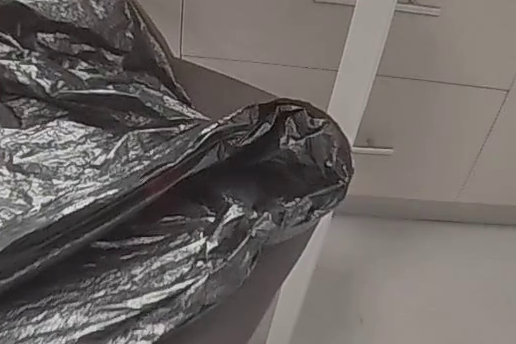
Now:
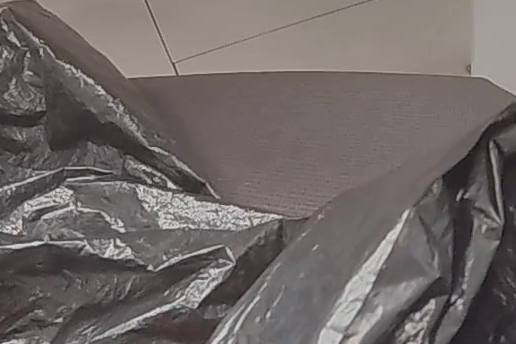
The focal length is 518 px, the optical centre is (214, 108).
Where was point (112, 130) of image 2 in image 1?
[161, 71]
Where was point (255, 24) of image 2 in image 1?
[240, 54]
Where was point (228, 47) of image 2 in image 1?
[218, 60]
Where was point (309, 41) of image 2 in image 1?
[269, 78]
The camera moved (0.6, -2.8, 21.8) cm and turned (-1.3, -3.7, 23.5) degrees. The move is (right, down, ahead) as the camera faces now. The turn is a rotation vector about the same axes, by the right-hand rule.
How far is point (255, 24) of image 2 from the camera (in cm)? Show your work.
In image 1: (240, 54)
Lens distortion: small
Corrected for the turn = (240, 54) rotated by (1.3, 3.7, -23.5) degrees = (247, 29)
Shift in x = 247 - 255 = -8 px, too small to triangulate
Depth by eye ≈ 42.2 cm
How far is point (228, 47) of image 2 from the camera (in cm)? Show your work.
In image 1: (218, 60)
Lens distortion: small
Corrected for the turn = (218, 60) rotated by (1.3, 3.7, -23.5) degrees = (229, 44)
Shift in y = 44 - 47 = -3 px, too small to triangulate
Depth by eye ≈ 43.2 cm
